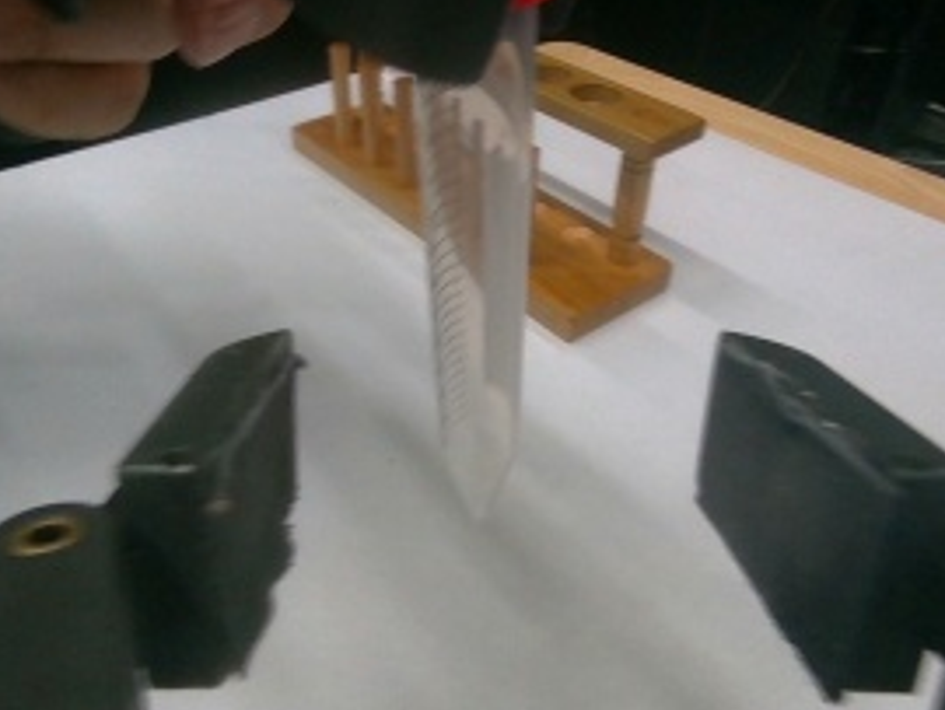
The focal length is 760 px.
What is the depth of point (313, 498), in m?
0.269
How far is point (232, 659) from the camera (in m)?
0.077
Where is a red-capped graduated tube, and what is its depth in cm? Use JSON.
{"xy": [474, 148], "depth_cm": 10.9}
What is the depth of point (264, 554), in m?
0.085
